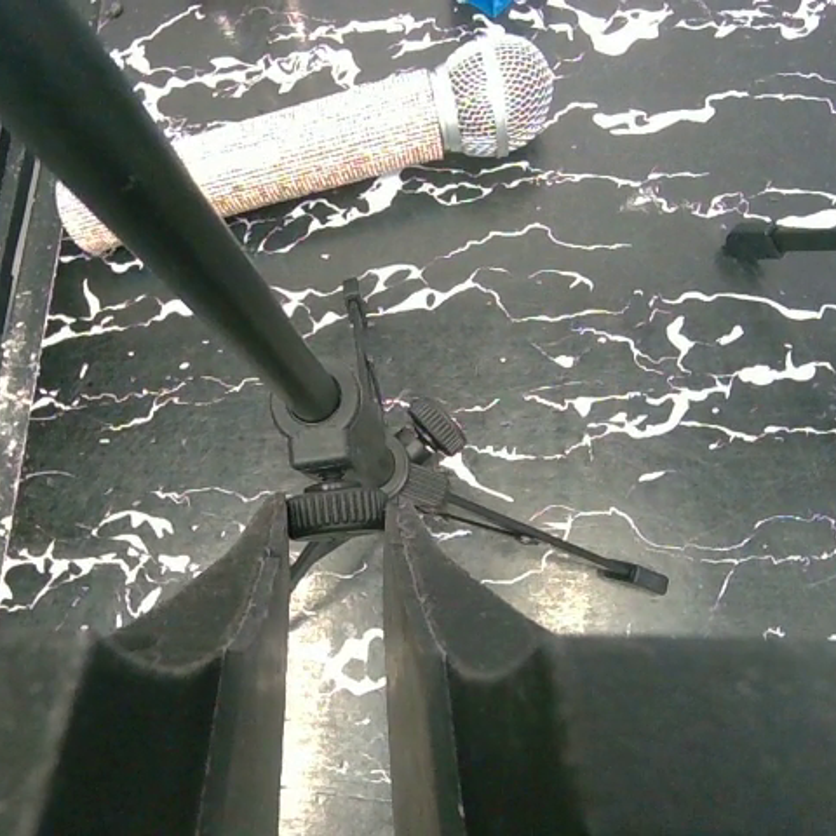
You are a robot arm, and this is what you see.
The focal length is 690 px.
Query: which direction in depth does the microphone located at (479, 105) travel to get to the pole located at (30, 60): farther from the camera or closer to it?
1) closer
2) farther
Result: 1
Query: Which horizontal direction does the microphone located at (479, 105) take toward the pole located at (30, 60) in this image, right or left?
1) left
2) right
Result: 1
